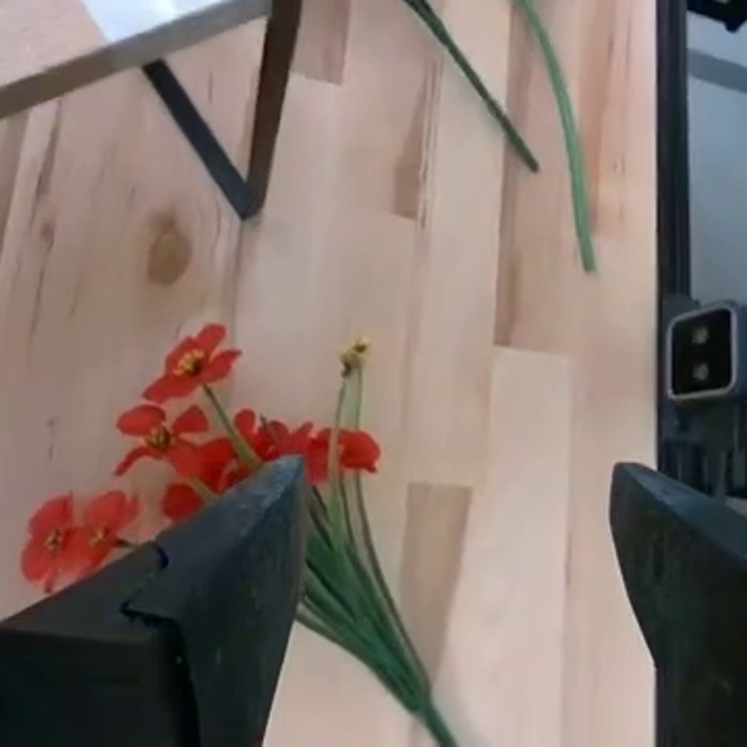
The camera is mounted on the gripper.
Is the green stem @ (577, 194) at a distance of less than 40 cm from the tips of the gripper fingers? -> Yes.
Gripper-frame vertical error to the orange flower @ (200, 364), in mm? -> It's 21 mm down in the gripper's frame.
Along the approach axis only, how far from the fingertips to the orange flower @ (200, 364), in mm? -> 128 mm along the approach axis.
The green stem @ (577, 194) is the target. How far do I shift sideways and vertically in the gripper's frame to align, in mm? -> The in-plane displacement from the gripper axis to the green stem @ (577, 194) amounts to 80 mm to the right and 26 mm up.
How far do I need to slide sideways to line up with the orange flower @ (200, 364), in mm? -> It comes to 84 mm to the left.
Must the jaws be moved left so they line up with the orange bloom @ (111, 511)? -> Yes.
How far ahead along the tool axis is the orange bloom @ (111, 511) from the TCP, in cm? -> 11.2 cm along the approach axis.
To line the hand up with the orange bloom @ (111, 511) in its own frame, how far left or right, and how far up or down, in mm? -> It's 117 mm to the left and 71 mm down.
